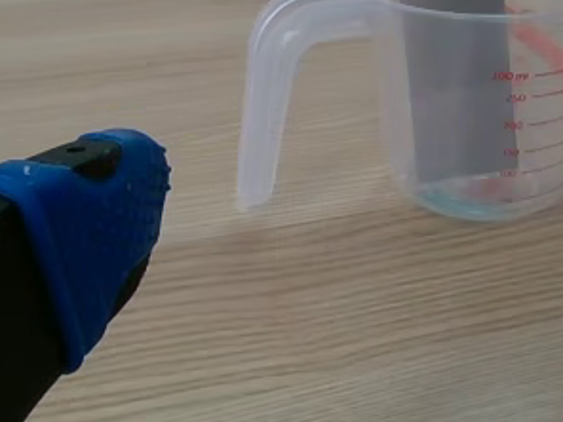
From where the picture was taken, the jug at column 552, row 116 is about twenty-four centimetres away.
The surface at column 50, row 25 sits fifty centimetres from the camera.
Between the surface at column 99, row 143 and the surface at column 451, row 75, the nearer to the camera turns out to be the surface at column 99, row 143.
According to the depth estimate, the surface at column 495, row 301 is twenty-four centimetres from the camera.
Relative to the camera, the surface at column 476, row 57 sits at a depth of twenty-three centimetres.
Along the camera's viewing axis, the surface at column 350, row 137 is thirty-four centimetres out.
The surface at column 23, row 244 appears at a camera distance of nine centimetres.
